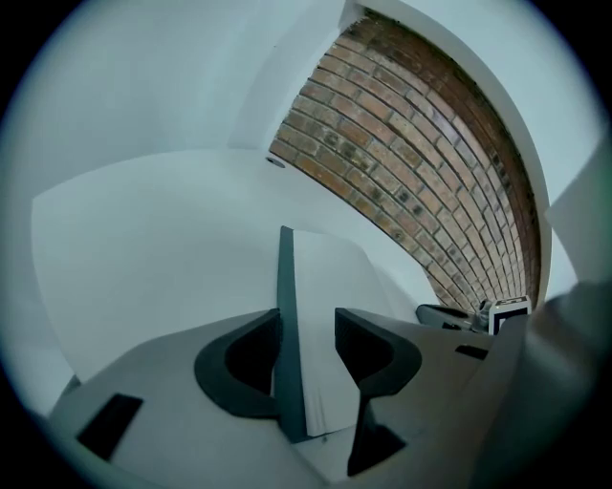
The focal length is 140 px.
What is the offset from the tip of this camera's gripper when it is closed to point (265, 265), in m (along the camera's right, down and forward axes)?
(-0.047, -0.031, 0.025)

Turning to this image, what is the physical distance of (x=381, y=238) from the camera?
45.1 cm

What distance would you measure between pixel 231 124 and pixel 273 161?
16.0 centimetres

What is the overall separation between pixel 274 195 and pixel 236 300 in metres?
0.199

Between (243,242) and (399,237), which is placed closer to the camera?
(243,242)

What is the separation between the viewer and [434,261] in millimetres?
533

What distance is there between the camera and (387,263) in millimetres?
323

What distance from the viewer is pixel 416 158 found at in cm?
37.9

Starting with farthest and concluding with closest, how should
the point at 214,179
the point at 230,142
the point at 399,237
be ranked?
the point at 399,237 → the point at 230,142 → the point at 214,179

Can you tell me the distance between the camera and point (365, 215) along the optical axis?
0.524 metres

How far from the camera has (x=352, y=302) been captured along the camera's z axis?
0.158 meters

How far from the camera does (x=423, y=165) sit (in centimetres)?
38.4

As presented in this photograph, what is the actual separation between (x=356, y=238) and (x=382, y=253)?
0.094 meters

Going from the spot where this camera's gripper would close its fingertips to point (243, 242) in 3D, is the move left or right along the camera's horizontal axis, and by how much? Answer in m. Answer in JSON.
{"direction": "left", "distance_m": 0.071}

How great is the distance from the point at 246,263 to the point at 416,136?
1.964 feet

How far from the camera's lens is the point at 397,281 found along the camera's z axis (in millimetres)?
280

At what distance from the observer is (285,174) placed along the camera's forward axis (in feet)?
1.238

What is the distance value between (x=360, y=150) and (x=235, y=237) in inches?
18.95

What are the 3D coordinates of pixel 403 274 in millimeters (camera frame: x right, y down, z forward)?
(251, 85, 332)

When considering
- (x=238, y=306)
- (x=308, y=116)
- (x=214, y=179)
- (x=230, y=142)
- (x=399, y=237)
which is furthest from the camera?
(x=399, y=237)

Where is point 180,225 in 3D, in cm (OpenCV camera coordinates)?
(-11.6, -1.5, 10.8)

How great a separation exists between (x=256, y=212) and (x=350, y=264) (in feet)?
0.505

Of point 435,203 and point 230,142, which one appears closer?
point 230,142

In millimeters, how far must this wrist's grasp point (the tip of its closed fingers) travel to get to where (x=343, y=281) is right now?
79

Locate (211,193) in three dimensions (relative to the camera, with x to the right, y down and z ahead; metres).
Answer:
(-0.122, -0.063, 0.162)

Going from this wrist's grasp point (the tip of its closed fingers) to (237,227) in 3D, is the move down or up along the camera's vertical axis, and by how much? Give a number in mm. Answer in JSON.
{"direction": "up", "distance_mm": 69}

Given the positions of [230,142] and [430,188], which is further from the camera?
[430,188]
